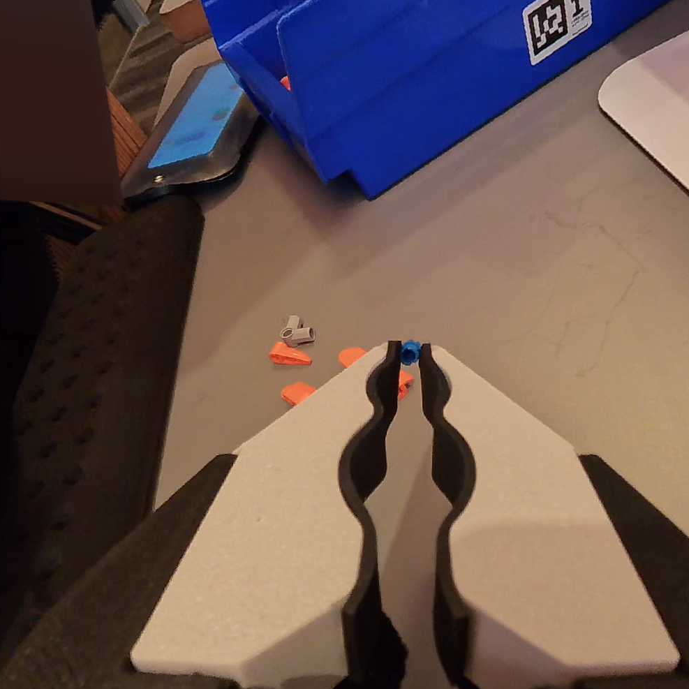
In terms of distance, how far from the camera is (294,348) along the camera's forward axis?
0.936 ft

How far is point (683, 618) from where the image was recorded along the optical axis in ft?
0.199

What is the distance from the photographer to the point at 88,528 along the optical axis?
242 millimetres

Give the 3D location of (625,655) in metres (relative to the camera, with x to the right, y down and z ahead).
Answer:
(0.033, 0.036, 0.058)

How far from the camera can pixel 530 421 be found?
0.098 m

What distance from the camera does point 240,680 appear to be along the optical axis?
60 millimetres

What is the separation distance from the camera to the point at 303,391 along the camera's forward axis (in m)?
0.258

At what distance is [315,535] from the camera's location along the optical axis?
7.8cm

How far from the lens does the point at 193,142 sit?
44.8 cm

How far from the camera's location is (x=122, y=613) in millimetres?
69
